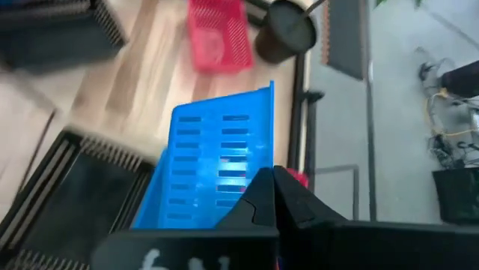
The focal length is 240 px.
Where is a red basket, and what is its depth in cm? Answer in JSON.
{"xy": [217, 16], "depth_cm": 50.3}
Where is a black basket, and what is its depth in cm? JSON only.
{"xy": [77, 202], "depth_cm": 31.0}
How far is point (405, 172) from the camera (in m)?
2.037
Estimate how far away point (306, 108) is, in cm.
55.9
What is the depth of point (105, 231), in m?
0.316
